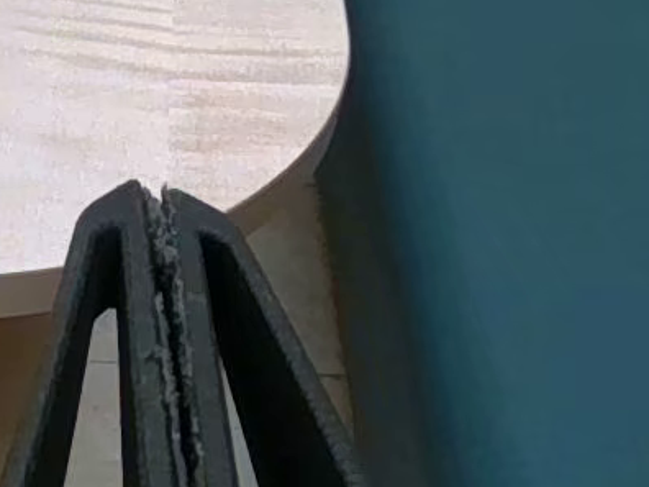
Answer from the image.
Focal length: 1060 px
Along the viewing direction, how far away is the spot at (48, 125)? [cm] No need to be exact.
Around 36 centimeters
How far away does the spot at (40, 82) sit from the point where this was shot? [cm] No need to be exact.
Around 37 centimeters
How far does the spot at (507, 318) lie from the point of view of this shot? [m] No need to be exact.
Around 0.76 meters
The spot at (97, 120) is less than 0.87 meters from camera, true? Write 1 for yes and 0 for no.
1
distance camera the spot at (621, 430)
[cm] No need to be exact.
Around 70 centimeters
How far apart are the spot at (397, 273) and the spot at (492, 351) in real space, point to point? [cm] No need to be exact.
Around 11 centimeters
